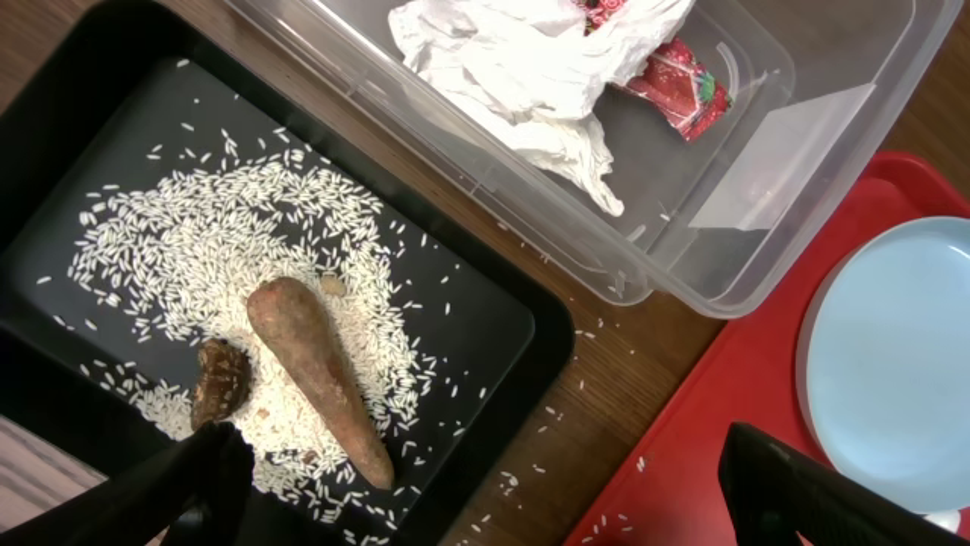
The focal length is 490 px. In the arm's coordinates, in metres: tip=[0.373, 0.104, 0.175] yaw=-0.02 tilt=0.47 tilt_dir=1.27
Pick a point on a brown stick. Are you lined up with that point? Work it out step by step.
Brown stick: at (288, 313)
Going straight down, the gripper lands at: (437, 333)
Error right in the image: about -0.072 m
Error up in the image: about 0.015 m
Image right, in the arm's axes = (cos(yaw), sin(yaw)) = (cos(-0.02), sin(-0.02)) = (1.000, -0.020)
Image up, in the arm's axes = (-sin(yaw), cos(yaw)) = (0.020, 1.000)
Move = error right * image right + error up * image up = -0.072 * (1.000, -0.020) + 0.015 * (0.020, 1.000) = (-0.072, 0.016) m
Goal = tip + move = (0.373, 0.104) + (-0.072, 0.016) = (0.301, 0.120) m
Distance to move = sqrt((-0.072)^2 + 0.016^2) = 0.074 m
Lined up (within 0.02 m)? 0.074 >= 0.02, so no
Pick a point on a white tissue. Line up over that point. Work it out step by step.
White tissue: at (503, 53)
Going straight down, the gripper lands at: (437, 333)
Error right in the image: about 0.031 m
Error up in the image: about 0.147 m
Image right, in the arm's axes = (cos(yaw), sin(yaw)) = (cos(-0.02), sin(-0.02)) = (1.000, -0.020)
Image up, in the arm's axes = (-sin(yaw), cos(yaw)) = (0.020, 1.000)
Move = error right * image right + error up * image up = 0.031 * (1.000, -0.020) + 0.147 * (0.020, 1.000) = (0.034, 0.146) m
Goal = tip + move = (0.373, 0.104) + (0.034, 0.146) = (0.407, 0.250) m
Distance to move = sqrt(0.034^2 + 0.146^2) = 0.150 m
Lined up before the move (within 0.02 m)? 0.150 >= 0.02, so no
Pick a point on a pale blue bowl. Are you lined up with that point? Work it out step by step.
Pale blue bowl: at (884, 346)
Going straight down, the gripper lands at: (437, 333)
Error right in the image: about 0.288 m
Error up in the image: about -0.011 m
Image right, in the arm's axes = (cos(yaw), sin(yaw)) = (cos(-0.02), sin(-0.02)) = (1.000, -0.020)
Image up, in the arm's axes = (-sin(yaw), cos(yaw)) = (0.020, 1.000)
Move = error right * image right + error up * image up = 0.288 * (1.000, -0.020) + (-0.011) * (0.020, 1.000) = (0.288, -0.017) m
Goal = tip + move = (0.373, 0.104) + (0.288, -0.017) = (0.661, 0.087) m
Distance to move = sqrt(0.288^2 + (-0.017)^2) = 0.289 m
Lined up (within 0.02 m)? 0.289 >= 0.02, so no
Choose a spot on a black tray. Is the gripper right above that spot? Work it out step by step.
Black tray: at (102, 106)
Going straight down, the gripper lands at: (437, 333)
Error right in the image: about -0.169 m
Error up in the image: about 0.116 m
Image right, in the arm's axes = (cos(yaw), sin(yaw)) = (cos(-0.02), sin(-0.02)) = (1.000, -0.020)
Image up, in the arm's axes = (-sin(yaw), cos(yaw)) = (0.020, 1.000)
Move = error right * image right + error up * image up = -0.169 * (1.000, -0.020) + 0.116 * (0.020, 1.000) = (-0.167, 0.119) m
Goal = tip + move = (0.373, 0.104) + (-0.167, 0.119) = (0.206, 0.223) m
Distance to move = sqrt((-0.167)^2 + 0.119^2) = 0.205 m
Lined up (within 0.02 m)? 0.205 >= 0.02, so no
